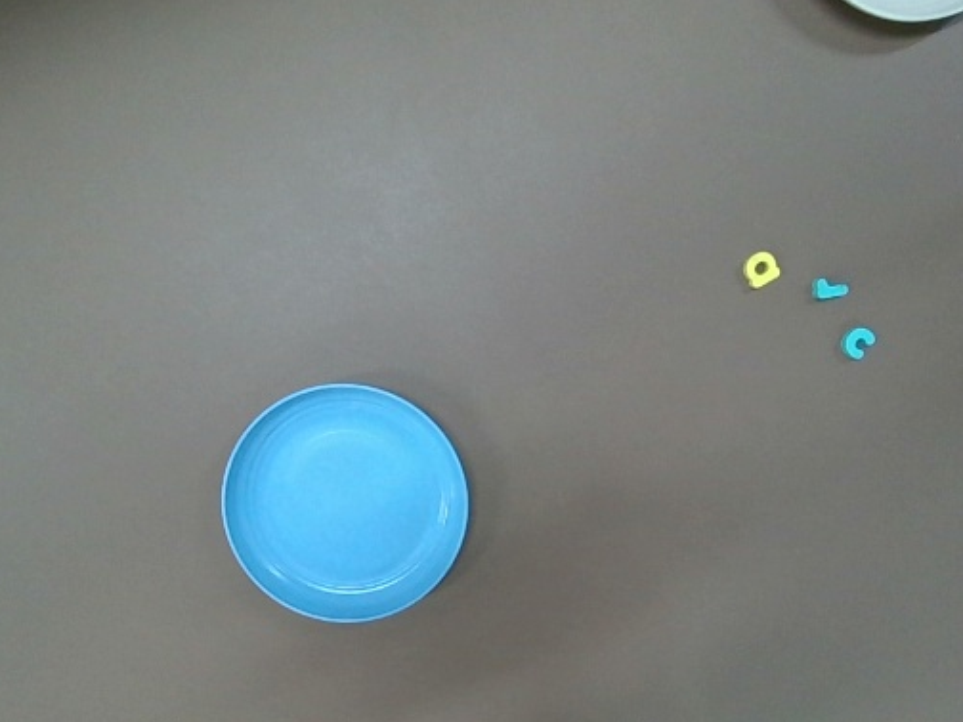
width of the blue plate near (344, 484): 0.197 m
